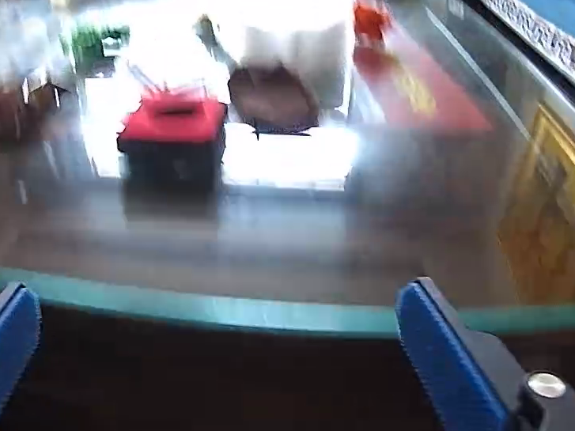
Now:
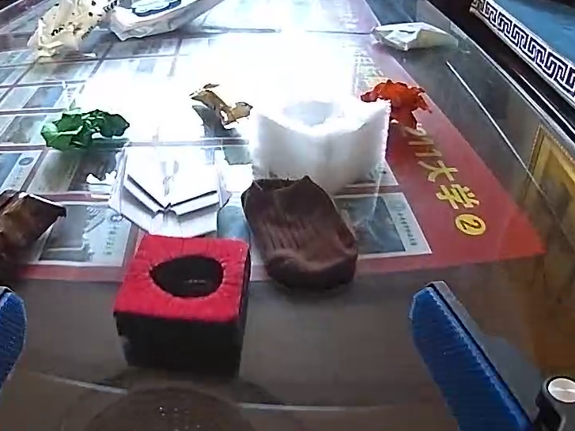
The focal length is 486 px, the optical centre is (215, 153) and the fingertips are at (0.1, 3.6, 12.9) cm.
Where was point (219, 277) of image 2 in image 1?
[201, 116]
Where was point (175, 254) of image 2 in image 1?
[167, 103]
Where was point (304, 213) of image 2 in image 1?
[276, 85]
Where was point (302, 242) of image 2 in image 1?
[274, 104]
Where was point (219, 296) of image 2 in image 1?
[201, 125]
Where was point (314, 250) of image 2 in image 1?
[284, 110]
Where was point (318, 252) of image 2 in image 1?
[287, 112]
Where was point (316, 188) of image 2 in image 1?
[288, 72]
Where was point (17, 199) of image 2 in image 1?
[36, 83]
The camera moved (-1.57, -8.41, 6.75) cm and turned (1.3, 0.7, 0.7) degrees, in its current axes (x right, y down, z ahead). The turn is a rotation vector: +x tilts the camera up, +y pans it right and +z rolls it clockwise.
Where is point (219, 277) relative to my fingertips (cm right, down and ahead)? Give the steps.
In image 1: (201, 116)
Lens distortion: small
Without the rotation = (201, 116) rotated by (-1.3, -0.7, -0.7) degrees = (195, 127)
Parallax in y = 127 - 277 = -150 px
Pixels from centre = 127 - 153 = -26 px
Depth = (focal length * move down - pixels from centre * move ahead) / parallax = (486 * (-8.41) - (-26) * 6.75) / (-150) = (-4087.26 - (-175.5)) / (-150) = -3911.76 / (-150) = 26.1 cm
Right of the camera = (x - centre x) * depth / focal length = (219 - 215) * 26.1 / 486 = 0.2 cm
Down from the camera = (y - centre y) * depth / focal length = (277 - 153) * 26.1 / 486 = 6.7 cm
From the fingertips = (right, down, depth) - fingertips = (0.2, 6.7, 26.1) - (0.1, 3.6, 12.9) = (0.1, 3.1, 13.2) cm
Between the fingers? no
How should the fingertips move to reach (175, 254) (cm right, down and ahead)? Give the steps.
In image 1: (167, 103)
Lens distortion: small
Without the rotation = (167, 103) rotated by (-1.3, -0.7, -0.7) degrees = (161, 115)
Parallax in y = 115 - 254 = -139 px
Pixels from centre = 115 - 153 = -38 px
Depth = (focal length * move down - pixels from centre * move ahead) / parallax = (486 * (-8.41) - (-38) * 6.75) / (-139) = (-4087.26 - (-256.5)) / (-139) = -3830.76 / (-139) = 27.6 cm
Right of the camera = (x - centre x) * depth / focal length = (175 - 215) * 27.6 / 486 = -2.3 cm
Down from the camera = (y - centre y) * depth / focal length = (254 - 153) * 27.6 / 486 = 5.7 cm
From the fingertips = (right, down, depth) - fingertips = (-2.3, 5.7, 27.6) - (0.1, 3.6, 12.9) = (-2.4, 2.1, 14.7) cm
Between the fingers? no
